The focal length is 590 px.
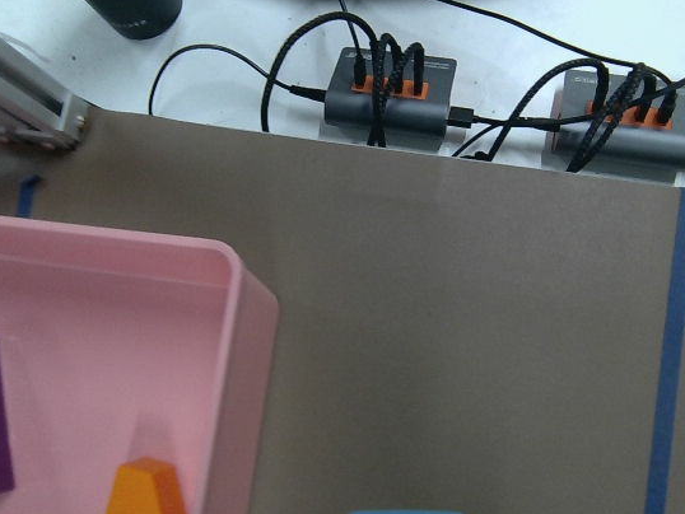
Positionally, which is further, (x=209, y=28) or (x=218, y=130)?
(x=209, y=28)

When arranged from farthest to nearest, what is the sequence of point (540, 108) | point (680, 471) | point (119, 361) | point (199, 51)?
1. point (199, 51)
2. point (540, 108)
3. point (119, 361)
4. point (680, 471)

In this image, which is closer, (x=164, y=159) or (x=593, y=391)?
(x=593, y=391)

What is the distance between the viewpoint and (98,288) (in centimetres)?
32.3

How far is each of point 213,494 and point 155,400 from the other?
0.300 feet

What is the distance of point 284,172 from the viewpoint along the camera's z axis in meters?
0.326

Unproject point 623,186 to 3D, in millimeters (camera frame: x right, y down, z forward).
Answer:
(148, -37, 304)

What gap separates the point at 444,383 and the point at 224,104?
28.6 cm

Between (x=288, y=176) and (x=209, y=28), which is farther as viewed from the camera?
(x=209, y=28)

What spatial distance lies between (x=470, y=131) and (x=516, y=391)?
0.699ft

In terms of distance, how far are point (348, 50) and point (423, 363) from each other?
249mm

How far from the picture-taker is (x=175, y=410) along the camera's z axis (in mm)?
307

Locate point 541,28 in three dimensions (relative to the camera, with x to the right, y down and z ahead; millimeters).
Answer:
(152, -175, 442)

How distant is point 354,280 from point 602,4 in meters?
0.310

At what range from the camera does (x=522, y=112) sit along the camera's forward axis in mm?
426

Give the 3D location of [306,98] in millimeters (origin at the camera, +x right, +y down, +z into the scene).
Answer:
(-28, -122, 453)

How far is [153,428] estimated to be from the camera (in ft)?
1.006

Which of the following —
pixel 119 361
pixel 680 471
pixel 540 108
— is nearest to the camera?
pixel 680 471

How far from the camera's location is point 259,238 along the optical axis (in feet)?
1.054

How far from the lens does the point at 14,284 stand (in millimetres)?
330

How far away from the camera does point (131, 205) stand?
33.3 centimetres

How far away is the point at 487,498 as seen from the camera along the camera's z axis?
28.5 centimetres

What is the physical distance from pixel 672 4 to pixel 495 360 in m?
0.329
